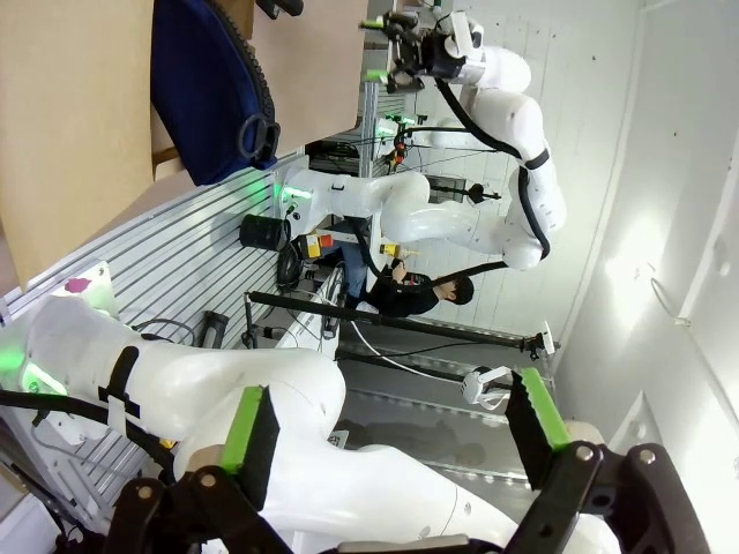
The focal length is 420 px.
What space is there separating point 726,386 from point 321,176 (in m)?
1.92

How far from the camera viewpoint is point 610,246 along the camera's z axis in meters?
3.04

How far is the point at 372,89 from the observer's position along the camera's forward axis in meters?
1.91

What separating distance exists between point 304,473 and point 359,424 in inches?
117.35

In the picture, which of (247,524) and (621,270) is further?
(621,270)

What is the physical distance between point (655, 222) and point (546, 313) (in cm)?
157.7

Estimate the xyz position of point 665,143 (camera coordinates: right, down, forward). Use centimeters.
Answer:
(196.7, -94.1, 220.4)

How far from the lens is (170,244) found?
2.276ft

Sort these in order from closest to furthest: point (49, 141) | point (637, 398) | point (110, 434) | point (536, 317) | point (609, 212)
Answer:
point (49, 141), point (110, 434), point (637, 398), point (609, 212), point (536, 317)

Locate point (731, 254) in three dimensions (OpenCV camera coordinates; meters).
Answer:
(1.746, -0.144, 1.486)

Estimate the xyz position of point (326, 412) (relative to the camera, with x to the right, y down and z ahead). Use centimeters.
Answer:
(-4.3, 12.2, 38.5)

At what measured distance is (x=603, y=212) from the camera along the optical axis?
10.305 ft

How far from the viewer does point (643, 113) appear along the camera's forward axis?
8.286 ft

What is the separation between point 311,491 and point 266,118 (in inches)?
12.77

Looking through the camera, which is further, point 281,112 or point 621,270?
point 621,270

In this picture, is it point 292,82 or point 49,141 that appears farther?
point 292,82

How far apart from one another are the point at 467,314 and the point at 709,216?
2558 mm

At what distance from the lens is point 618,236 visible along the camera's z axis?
2.90 m

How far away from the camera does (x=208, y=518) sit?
0.09m

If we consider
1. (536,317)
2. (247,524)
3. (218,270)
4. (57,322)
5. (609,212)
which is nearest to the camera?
(247,524)

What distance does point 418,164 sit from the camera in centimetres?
288.6

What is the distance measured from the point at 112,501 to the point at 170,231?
1.657 ft

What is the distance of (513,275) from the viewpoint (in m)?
3.67
